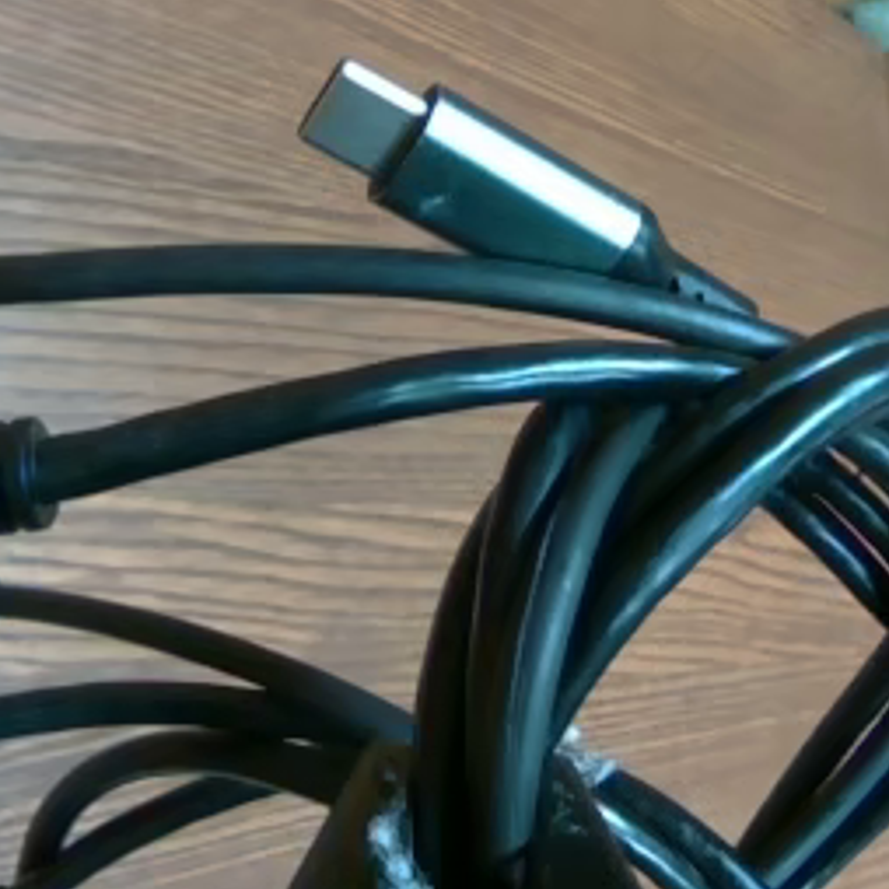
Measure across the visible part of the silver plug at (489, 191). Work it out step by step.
Actual size: about 3.4 cm
Opposite edges: (318, 92), (652, 285)
Apparent size = sqrt((652 - 318)^2 + (285 - 92)^2) = 386 px
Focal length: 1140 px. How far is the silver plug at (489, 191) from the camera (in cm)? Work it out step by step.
Distance from the camera = focal length * actual size / apparent size = 1140 * 3.4 / 386 = 10.0 cm
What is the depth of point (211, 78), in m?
0.421
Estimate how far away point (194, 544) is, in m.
0.379
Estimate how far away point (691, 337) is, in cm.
9.9
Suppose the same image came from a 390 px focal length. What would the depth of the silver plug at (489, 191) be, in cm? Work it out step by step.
Distance from the camera = focal length * actual size / apparent size = 390 * 3.4 / 386 = 3.4 cm
